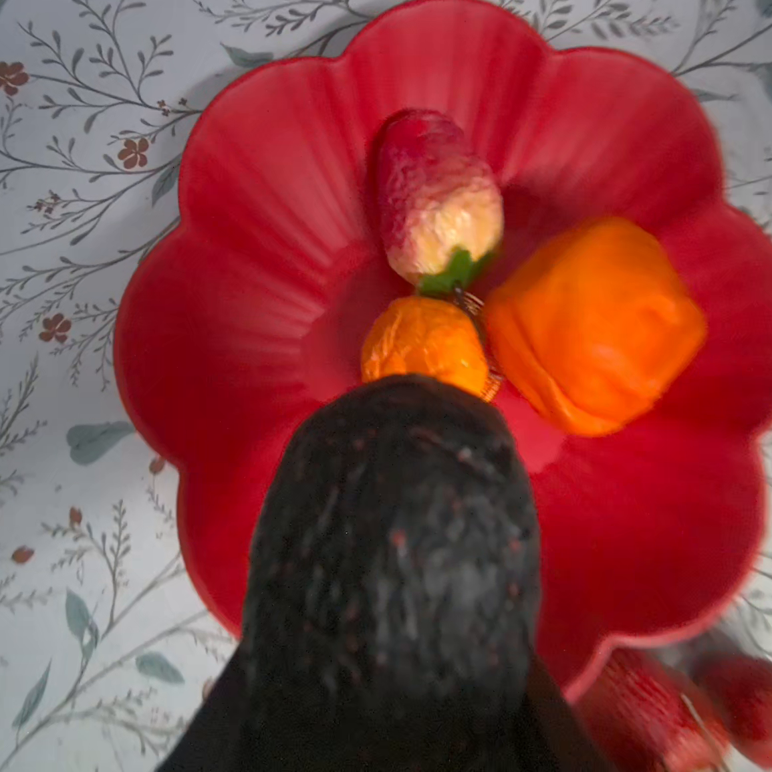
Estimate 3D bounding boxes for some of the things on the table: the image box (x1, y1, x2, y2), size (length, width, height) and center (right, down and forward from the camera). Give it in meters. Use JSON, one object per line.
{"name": "red fruit", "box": [377, 110, 503, 293], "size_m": [0.071, 0.047, 0.051], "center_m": [0.021, -0.073, 0.196]}

